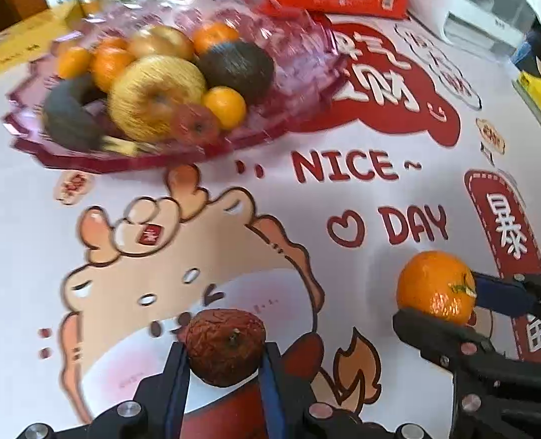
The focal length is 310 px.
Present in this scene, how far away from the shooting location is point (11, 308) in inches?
6.31

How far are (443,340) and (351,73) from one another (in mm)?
305

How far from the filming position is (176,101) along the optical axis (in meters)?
0.196

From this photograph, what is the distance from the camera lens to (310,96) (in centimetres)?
19.3

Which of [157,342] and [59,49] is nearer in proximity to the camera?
[157,342]

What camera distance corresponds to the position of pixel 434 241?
226mm

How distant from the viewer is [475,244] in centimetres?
23.2

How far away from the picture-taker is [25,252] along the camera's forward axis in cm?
18.3

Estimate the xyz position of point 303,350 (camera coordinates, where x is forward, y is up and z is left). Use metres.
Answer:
(0.175, -0.078, -0.022)

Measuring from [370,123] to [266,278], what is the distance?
188 millimetres

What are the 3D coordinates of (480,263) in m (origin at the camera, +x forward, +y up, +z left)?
(0.224, -0.027, -0.187)

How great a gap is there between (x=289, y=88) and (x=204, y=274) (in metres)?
0.164

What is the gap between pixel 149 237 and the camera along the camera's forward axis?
20.0 cm

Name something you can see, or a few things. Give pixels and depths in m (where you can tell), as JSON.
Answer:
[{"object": "yellow box", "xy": [20, 48], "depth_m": 0.303}, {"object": "wrinkled dark red fruit", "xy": [225, 345], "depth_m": 0.101}, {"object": "pink glass fruit plate", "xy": [300, 81]}]

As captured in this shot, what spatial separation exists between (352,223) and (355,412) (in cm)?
13.0

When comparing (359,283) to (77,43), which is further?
(77,43)

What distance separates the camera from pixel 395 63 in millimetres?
358

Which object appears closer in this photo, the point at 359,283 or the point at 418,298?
the point at 418,298
